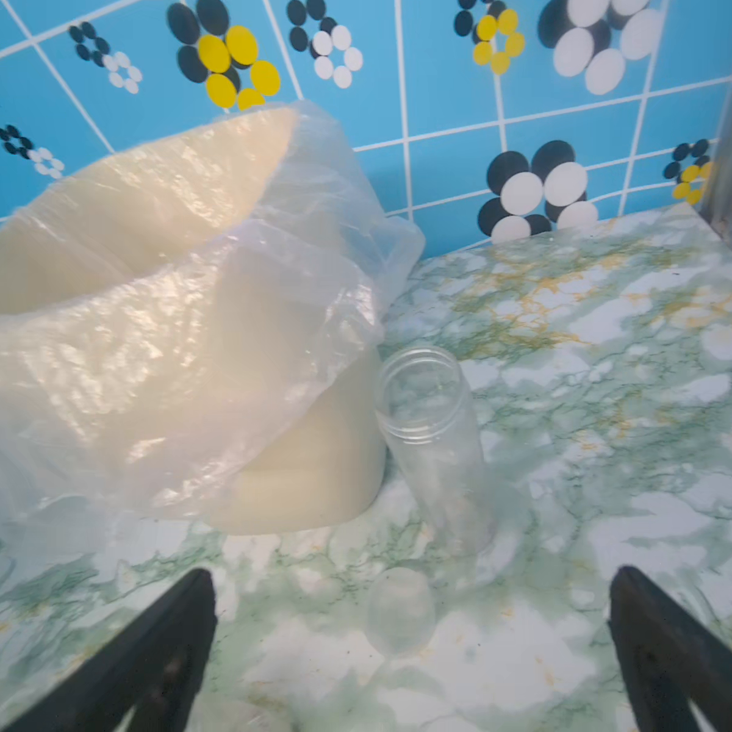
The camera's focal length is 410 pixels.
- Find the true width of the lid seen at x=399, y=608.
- About 2.1in across.
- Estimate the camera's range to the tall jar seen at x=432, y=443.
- Roughly 8.4in from the viewpoint.
